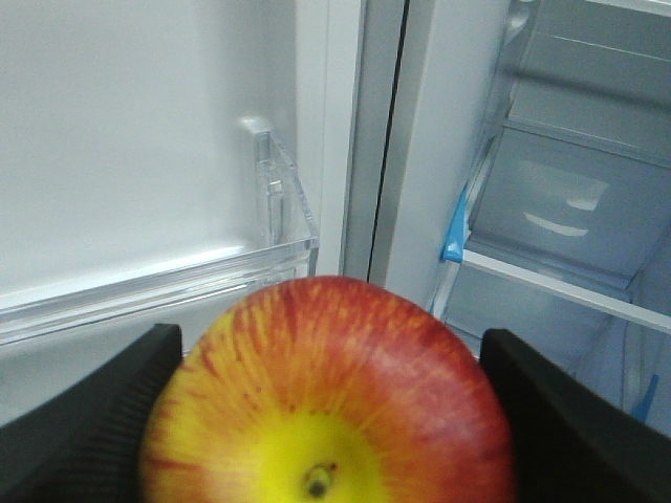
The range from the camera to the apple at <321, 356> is 8.9 cm.
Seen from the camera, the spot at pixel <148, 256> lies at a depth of 28.7 cm.
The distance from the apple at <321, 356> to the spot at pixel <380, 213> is 28.3 cm.
